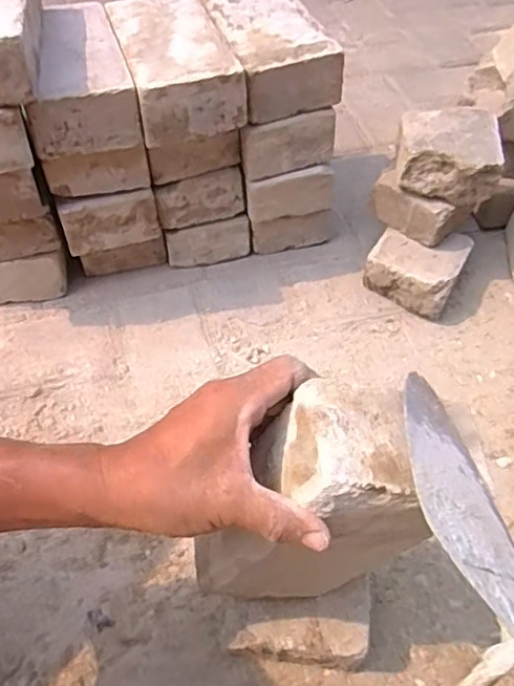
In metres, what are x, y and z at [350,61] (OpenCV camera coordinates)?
(0.163, -0.488, 1.060)

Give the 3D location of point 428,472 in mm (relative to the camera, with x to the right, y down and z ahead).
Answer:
(75, 57, 263)

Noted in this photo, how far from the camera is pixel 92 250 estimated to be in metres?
0.692

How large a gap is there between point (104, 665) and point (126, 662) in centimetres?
1.8

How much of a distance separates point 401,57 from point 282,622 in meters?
0.974

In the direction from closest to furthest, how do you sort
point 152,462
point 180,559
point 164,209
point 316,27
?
point 152,462, point 180,559, point 316,27, point 164,209

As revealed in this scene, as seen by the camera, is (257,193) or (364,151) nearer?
(257,193)

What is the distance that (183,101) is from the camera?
1.903 feet

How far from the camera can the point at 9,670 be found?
487 millimetres

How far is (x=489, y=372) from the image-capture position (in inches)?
26.97

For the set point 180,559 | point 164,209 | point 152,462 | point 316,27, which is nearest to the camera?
point 152,462

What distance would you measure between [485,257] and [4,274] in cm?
59.2

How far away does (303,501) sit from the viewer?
30.0cm

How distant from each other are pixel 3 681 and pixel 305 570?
0.926ft

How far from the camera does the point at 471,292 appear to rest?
752 mm

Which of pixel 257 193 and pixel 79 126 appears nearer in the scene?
pixel 79 126

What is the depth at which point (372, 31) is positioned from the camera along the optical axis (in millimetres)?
1136

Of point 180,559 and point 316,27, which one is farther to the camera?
point 316,27

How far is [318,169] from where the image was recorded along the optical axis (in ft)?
2.292

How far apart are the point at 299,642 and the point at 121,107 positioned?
0.489 m

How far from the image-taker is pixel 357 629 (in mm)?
455

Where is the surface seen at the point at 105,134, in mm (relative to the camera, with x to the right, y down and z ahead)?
(-146, -200, 587)

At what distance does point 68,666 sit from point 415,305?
0.512 meters
